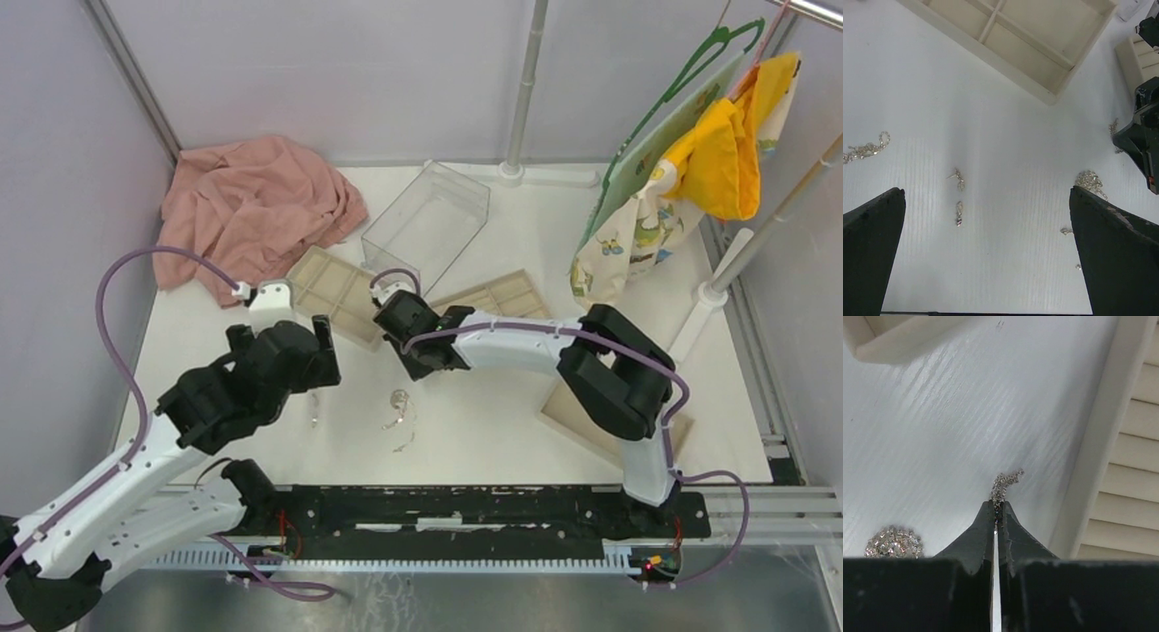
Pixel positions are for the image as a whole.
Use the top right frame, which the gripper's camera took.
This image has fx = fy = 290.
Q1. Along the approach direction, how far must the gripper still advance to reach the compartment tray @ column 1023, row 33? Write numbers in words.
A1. nine inches

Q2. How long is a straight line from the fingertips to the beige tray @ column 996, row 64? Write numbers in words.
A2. eight inches

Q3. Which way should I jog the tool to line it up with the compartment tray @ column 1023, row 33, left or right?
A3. right

